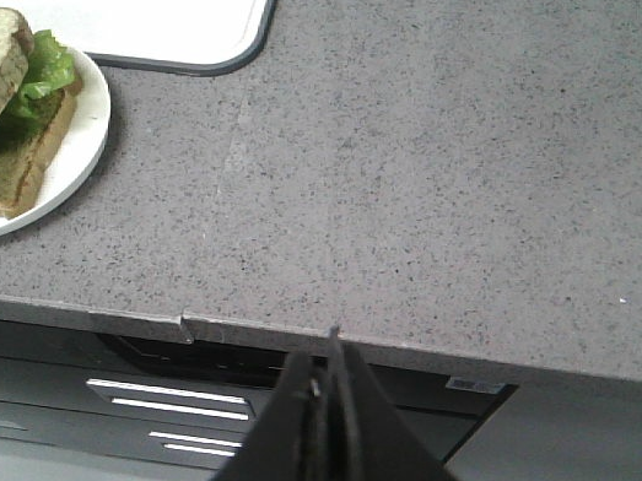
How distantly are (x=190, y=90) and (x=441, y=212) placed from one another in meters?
0.211

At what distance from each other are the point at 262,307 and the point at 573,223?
0.209 m

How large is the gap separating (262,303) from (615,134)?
27.7 centimetres

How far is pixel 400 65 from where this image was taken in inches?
18.47

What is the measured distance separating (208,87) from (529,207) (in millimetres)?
251

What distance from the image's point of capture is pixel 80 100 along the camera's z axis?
446 mm

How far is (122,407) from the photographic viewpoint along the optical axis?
722mm

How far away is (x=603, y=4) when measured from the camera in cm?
50.0

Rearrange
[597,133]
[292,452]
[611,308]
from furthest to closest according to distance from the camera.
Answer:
[597,133], [611,308], [292,452]

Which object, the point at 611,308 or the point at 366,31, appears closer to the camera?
the point at 611,308

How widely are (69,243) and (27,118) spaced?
0.300 ft

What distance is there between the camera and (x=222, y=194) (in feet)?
1.352

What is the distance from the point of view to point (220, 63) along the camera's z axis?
462 mm

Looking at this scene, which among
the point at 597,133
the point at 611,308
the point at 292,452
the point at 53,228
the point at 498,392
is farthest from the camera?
the point at 498,392

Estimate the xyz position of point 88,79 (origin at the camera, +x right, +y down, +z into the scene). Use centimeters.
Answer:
(-17.2, -12.0, 44.7)

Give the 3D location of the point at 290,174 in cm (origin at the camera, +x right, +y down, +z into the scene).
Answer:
(-2.1, -4.6, 42.0)

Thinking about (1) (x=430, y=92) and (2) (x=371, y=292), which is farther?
(1) (x=430, y=92)

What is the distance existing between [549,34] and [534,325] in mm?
251

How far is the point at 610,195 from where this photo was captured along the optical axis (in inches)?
16.05

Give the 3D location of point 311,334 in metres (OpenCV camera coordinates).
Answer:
(-0.006, 0.056, 0.363)

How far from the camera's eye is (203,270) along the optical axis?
383mm

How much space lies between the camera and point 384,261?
38.5 cm
